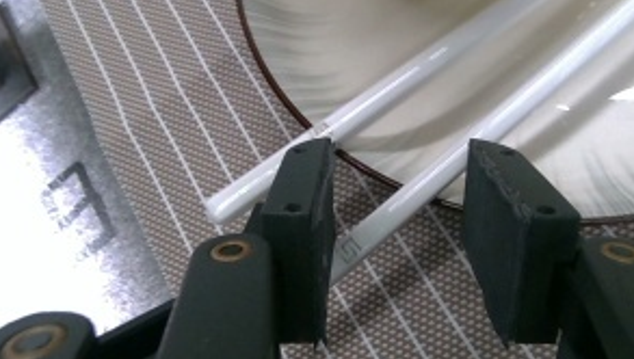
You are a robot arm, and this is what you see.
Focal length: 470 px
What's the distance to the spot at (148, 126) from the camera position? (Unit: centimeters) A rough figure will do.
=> ~18 centimeters
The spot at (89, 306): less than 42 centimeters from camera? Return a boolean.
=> False
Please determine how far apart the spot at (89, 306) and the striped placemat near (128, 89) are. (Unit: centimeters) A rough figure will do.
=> ~88 centimeters
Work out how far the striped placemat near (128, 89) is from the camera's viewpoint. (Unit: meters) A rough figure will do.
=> ~0.19 meters
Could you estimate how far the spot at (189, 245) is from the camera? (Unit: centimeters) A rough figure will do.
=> ~17 centimeters
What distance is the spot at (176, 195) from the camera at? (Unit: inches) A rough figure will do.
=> ~7 inches
